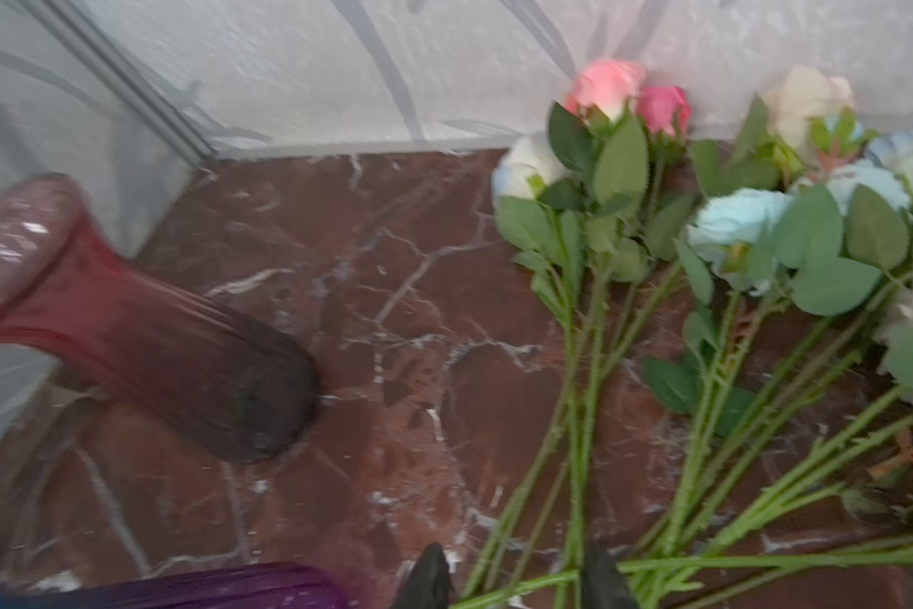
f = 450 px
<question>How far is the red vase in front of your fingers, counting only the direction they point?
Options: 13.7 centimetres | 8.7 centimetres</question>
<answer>13.7 centimetres</answer>
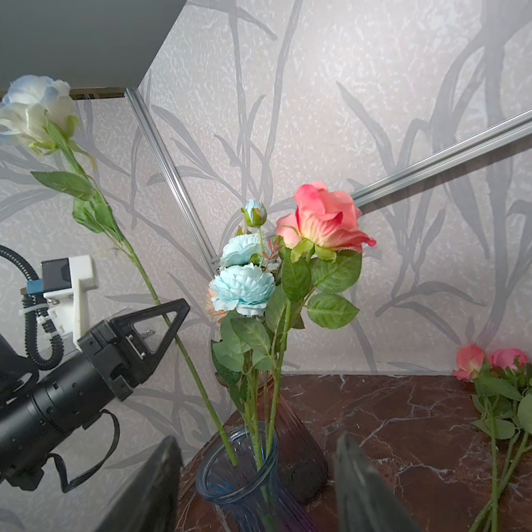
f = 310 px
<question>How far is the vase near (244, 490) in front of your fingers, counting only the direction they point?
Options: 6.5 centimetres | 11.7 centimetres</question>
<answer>11.7 centimetres</answer>
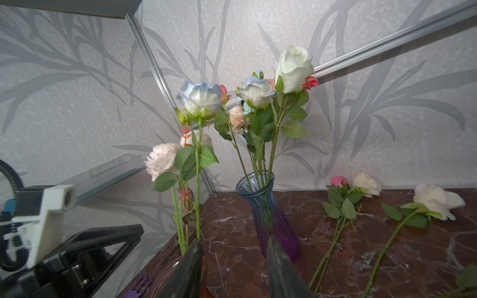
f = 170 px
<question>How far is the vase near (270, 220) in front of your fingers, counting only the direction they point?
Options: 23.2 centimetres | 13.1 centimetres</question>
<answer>23.2 centimetres</answer>
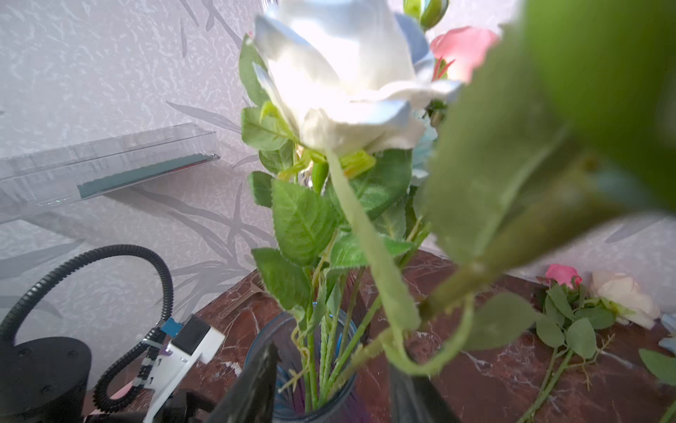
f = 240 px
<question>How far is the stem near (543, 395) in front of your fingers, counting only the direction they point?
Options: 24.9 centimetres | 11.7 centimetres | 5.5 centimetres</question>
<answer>11.7 centimetres</answer>
